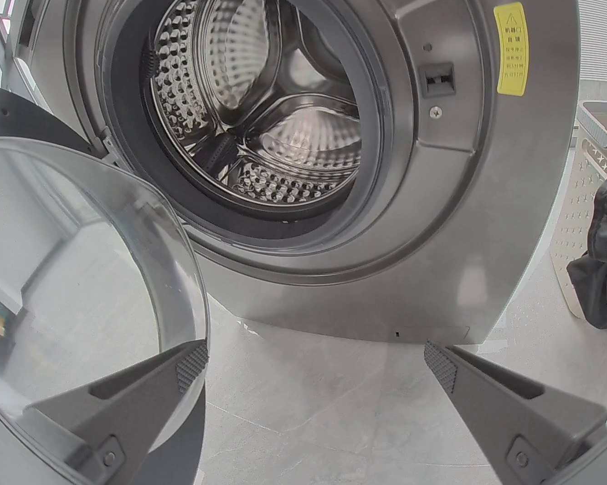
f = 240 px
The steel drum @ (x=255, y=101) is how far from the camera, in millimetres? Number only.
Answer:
439
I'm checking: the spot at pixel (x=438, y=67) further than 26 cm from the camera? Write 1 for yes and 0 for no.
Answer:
0
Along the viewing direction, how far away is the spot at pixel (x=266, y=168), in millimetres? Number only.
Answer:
525
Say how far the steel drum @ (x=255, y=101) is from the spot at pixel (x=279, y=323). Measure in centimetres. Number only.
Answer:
48.7
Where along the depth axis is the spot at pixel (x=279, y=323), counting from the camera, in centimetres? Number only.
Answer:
52.9
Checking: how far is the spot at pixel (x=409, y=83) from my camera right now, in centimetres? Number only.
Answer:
11.9
